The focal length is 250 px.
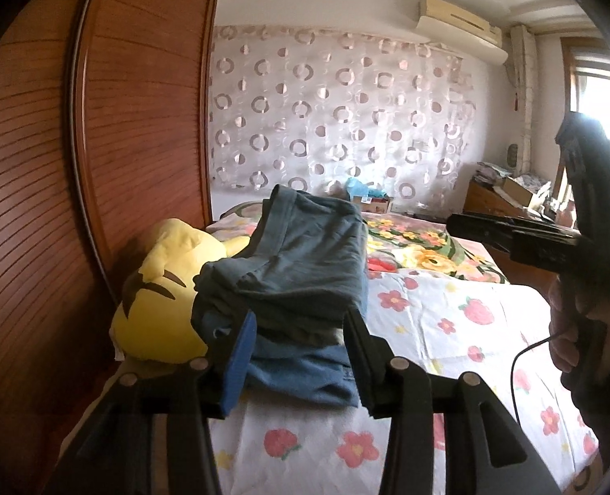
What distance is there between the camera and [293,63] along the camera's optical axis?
1520 mm

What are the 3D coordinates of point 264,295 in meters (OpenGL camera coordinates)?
(-0.033, -0.040, -0.201)

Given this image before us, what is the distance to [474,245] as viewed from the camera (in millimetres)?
1222

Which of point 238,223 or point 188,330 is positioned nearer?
point 188,330

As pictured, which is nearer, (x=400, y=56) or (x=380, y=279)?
(x=380, y=279)

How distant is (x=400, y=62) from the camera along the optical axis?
4.753ft

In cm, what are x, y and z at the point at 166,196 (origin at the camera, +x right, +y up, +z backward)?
(-49.0, 18.2, -77.4)

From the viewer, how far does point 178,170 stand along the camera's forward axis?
837 mm

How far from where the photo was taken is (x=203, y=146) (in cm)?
101.0

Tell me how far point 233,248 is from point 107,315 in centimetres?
42.8

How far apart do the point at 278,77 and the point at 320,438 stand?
205.7 cm

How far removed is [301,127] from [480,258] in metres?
1.551

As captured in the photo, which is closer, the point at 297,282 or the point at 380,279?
the point at 297,282

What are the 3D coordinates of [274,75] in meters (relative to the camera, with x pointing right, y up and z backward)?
(-0.232, 1.327, -1.577)

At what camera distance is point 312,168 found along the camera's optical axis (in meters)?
1.953

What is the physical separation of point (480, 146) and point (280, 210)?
2.300 metres

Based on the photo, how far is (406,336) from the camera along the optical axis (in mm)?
310

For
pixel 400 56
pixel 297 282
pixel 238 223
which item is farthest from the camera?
pixel 400 56

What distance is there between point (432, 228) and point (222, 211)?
1.733m

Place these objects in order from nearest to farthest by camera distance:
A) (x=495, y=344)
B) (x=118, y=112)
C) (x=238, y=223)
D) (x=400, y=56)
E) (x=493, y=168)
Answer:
(x=495, y=344), (x=118, y=112), (x=238, y=223), (x=400, y=56), (x=493, y=168)

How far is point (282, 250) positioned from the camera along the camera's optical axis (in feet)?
0.903

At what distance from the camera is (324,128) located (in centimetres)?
179.1

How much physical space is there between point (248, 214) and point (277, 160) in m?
0.887
